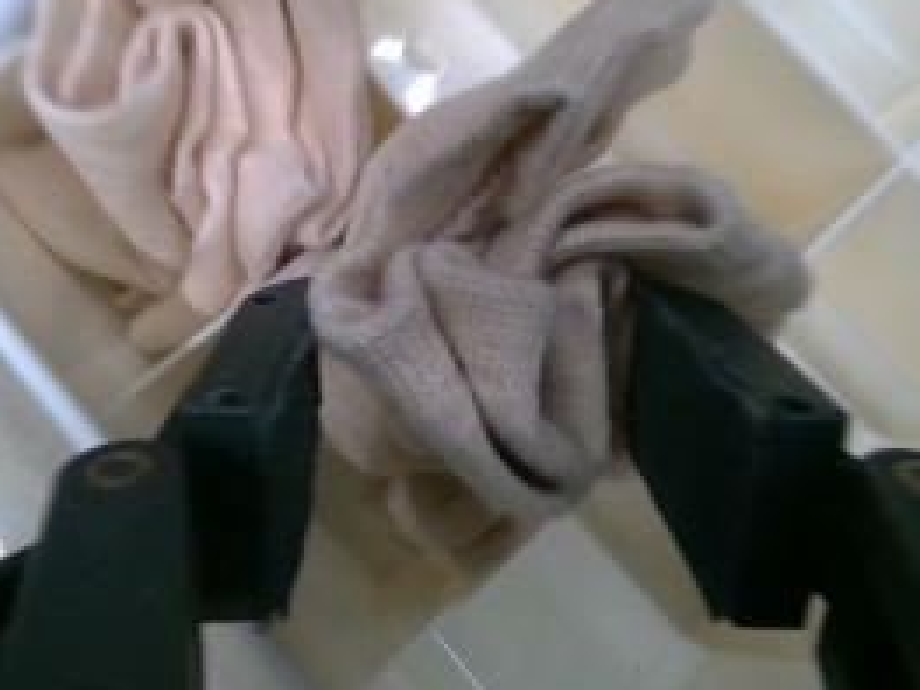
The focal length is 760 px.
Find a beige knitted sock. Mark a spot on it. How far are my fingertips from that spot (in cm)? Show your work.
Where the fingertips would meet: pixel (462, 324), depth: about 11.2 cm
Beige knitted sock: pixel (194, 61), depth: about 12.3 cm
Forward = object depth - fingertip depth = 12.3 - 11.2 = 1.1 cm
Right of the fingertips: about -4.2 cm
Down from the fingertips: about -4.2 cm
Distance = sqrt(forward^2 + right^2 + down^2) = sqrt(1.1^2 + (-4.2)^2 + (-4.2)^2) = 6.0 cm
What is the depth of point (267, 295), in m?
0.09
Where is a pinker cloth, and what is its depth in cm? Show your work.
Pixel: (470, 285)
Opposite edges: (444, 103), (622, 380)
Span in pixels = sqrt((622 - 444)^2 + (380 - 103)^2) = 329 px
Actual span: about 4.0 cm
Distance from the camera = focal length * actual span / span in pixels = 760 * 4.0 / 329 = 9.2 cm
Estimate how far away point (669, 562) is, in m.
0.16
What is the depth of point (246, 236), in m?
0.12
